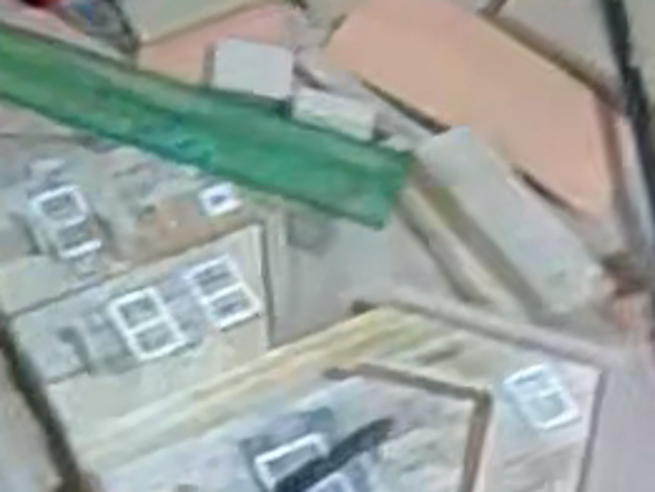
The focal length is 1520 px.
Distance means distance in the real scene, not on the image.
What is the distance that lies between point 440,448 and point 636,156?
22.1cm

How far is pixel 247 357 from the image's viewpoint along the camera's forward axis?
2.209ft

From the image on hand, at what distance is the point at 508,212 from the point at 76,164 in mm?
212

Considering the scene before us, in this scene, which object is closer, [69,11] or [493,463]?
[493,463]

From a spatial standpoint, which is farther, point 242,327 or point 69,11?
point 69,11

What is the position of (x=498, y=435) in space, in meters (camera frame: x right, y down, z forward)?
(0.073, 0.082, 0.661)

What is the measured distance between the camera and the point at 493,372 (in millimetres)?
688

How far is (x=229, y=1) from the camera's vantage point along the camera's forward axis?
2.651 feet

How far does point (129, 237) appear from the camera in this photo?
70.2cm

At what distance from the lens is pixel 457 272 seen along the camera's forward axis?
2.369ft

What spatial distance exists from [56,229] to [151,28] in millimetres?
148

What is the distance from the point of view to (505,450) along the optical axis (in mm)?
660

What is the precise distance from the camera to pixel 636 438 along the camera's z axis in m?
0.692

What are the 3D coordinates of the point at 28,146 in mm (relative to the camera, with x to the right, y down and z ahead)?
(-147, -49, 740)

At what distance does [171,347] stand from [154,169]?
0.315ft

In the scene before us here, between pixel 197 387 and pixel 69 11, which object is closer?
pixel 197 387

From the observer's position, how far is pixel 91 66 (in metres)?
0.776

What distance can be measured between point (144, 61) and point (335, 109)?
10.4 cm

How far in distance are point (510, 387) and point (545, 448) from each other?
0.103ft

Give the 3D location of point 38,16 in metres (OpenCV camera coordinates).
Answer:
(-0.152, -0.121, 0.794)

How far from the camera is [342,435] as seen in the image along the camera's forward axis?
64.1 cm
